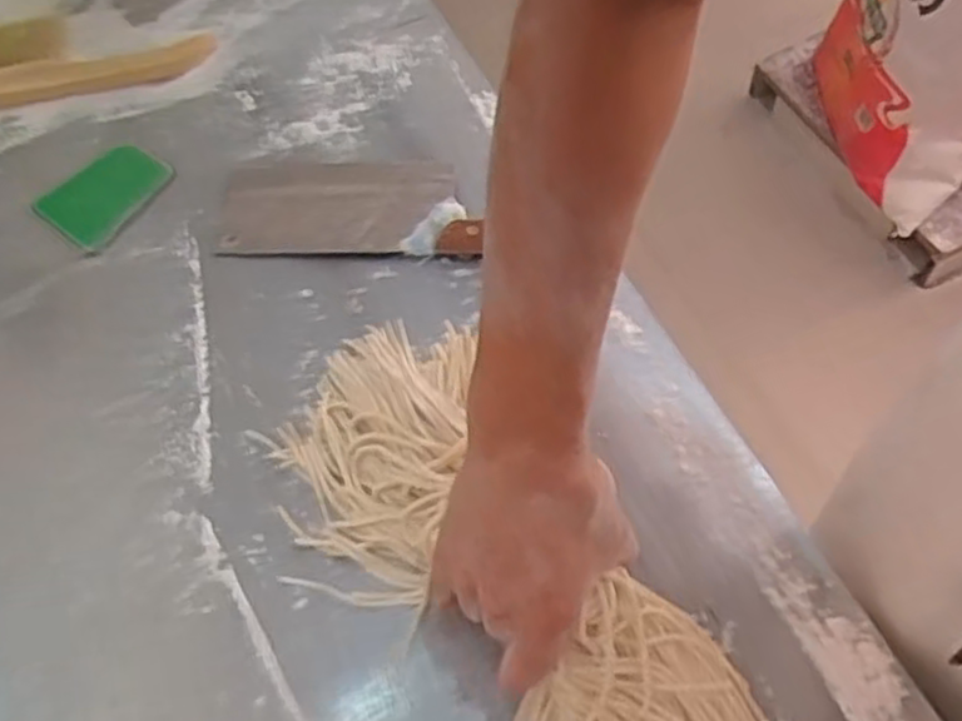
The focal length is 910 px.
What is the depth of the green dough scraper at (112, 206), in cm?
75.0
